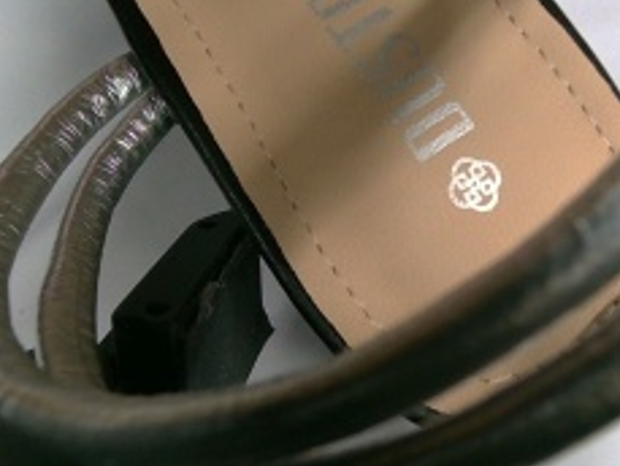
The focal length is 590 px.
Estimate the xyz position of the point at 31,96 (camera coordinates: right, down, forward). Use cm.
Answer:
(-5.6, -2.8, 12.6)

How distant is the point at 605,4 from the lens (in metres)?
0.131

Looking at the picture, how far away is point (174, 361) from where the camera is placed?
7.3 cm

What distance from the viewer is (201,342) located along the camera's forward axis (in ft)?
0.245

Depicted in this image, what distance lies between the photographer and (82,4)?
0.128m

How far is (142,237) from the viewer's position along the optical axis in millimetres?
123

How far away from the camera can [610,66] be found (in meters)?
0.130

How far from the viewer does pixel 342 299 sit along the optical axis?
0.080 metres

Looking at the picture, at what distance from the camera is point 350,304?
0.080m

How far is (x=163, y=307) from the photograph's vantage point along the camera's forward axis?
0.249 ft
